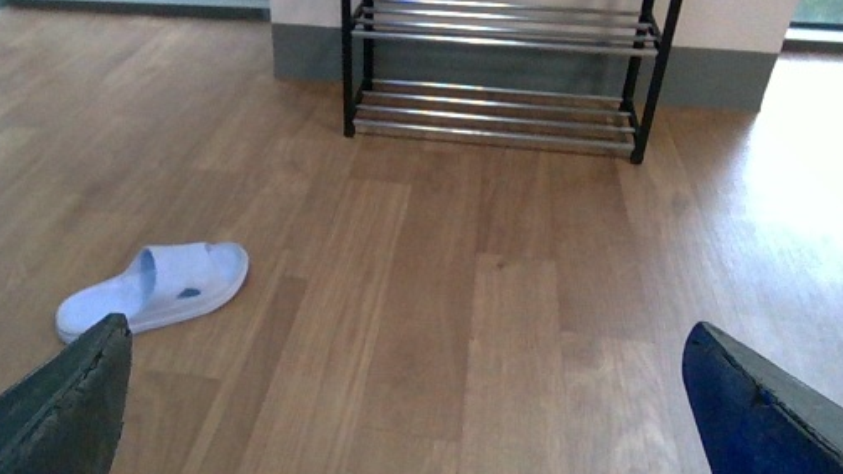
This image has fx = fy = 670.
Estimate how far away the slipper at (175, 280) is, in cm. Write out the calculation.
Actual size ≈ 23.9 cm
Edges: (58, 312), (247, 262)
Apparent size = √((247 - 58)² + (312 - 262)²) = 196 px
Distance from the camera = focal length · actual size / apparent size = 670 · 23.9 / 196 = 81.7 cm
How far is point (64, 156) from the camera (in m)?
1.148
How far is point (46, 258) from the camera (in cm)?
91.5
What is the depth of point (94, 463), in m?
0.087
